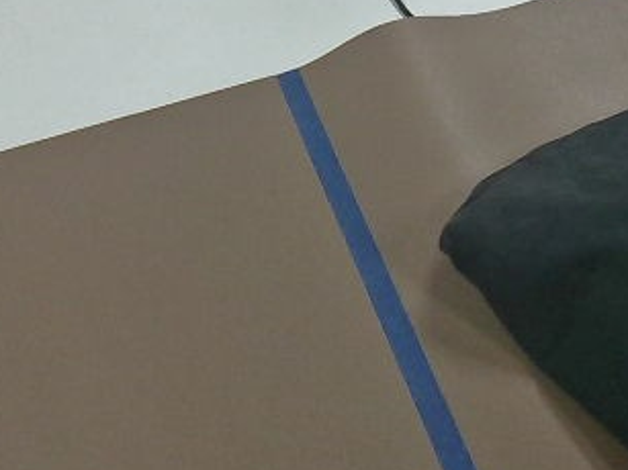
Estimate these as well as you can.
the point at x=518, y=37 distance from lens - 16.4 in
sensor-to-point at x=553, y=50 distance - 16.2 in
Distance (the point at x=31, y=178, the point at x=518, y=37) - 8.4 in
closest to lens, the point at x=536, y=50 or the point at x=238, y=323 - the point at x=238, y=323
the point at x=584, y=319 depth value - 12.4 in
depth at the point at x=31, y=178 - 15.6 in
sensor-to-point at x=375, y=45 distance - 16.4 in
